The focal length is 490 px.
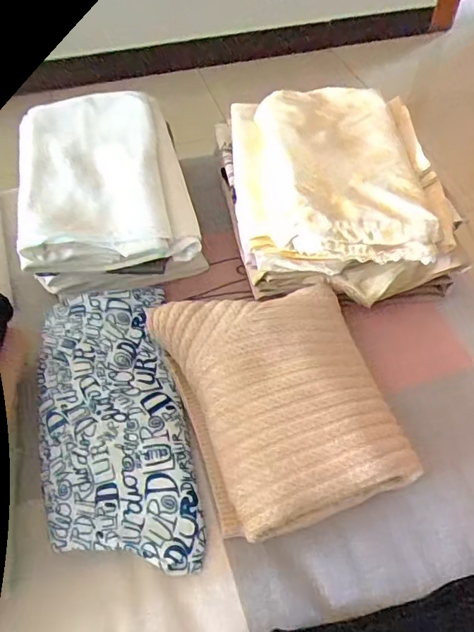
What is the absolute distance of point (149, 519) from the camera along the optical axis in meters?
0.407

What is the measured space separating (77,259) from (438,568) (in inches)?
17.53

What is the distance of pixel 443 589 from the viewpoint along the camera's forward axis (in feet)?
1.279

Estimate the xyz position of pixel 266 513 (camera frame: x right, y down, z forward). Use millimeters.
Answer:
(23, 155, 382)

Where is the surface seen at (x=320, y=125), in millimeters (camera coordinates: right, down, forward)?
(101, -229, 588)

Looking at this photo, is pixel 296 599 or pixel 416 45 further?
pixel 416 45

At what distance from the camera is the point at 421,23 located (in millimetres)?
1998

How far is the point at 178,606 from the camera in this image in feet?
1.273

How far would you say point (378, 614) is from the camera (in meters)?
0.382

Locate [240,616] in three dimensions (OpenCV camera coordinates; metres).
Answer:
(0.002, 0.235, 0.382)

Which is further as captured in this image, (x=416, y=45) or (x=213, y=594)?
(x=416, y=45)

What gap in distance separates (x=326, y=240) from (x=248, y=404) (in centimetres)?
18.0

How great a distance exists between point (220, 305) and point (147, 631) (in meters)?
0.285

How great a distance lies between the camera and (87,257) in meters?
0.522

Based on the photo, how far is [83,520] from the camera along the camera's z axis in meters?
0.401

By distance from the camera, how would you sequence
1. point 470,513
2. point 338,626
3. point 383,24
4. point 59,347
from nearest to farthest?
1. point 338,626
2. point 470,513
3. point 59,347
4. point 383,24

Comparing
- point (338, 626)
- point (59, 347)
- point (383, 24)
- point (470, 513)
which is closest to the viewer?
point (338, 626)

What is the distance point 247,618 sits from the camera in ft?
1.252

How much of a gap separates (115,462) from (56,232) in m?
0.239

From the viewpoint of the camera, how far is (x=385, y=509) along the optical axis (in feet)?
1.405

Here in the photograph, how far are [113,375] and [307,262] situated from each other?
9.18 inches

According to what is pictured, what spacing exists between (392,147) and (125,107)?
326 millimetres

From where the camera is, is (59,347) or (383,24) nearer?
(59,347)
